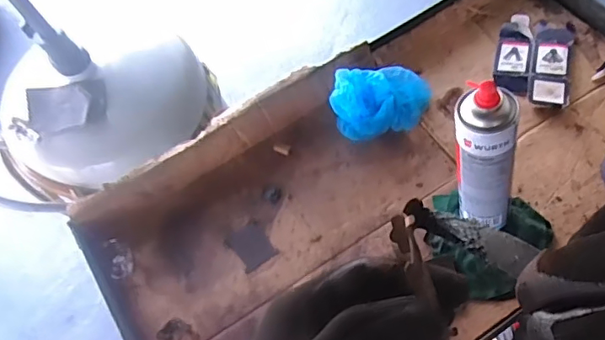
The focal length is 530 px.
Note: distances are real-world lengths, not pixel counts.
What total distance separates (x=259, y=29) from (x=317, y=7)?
0.25 metres

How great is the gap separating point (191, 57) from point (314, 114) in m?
0.42

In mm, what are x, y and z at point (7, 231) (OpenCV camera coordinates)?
(-944, 218, 1971)

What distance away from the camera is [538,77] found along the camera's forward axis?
75.6 centimetres

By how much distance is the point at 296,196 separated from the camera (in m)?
0.77

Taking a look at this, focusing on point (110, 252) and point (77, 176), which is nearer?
point (110, 252)

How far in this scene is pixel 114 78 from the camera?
3.548ft

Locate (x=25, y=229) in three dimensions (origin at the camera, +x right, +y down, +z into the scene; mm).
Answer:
(-873, 206, 1935)

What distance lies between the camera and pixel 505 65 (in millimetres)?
781

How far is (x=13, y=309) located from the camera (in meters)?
1.84

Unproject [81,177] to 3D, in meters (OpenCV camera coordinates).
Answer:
(-0.406, 0.022, 1.124)

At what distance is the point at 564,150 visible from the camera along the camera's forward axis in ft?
2.28

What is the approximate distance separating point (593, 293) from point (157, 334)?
25.60 inches

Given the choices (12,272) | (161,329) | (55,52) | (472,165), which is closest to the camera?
(472,165)

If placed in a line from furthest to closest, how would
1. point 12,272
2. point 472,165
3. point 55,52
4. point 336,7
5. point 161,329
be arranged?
point 336,7, point 12,272, point 55,52, point 161,329, point 472,165

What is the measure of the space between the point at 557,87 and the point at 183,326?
2.000 feet

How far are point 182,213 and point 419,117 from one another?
0.36 m

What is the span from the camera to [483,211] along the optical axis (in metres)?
0.61

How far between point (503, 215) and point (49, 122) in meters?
0.82

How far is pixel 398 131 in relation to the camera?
779 millimetres

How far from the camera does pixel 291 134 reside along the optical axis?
0.83m

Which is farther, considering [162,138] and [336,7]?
[336,7]

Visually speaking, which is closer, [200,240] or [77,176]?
[200,240]
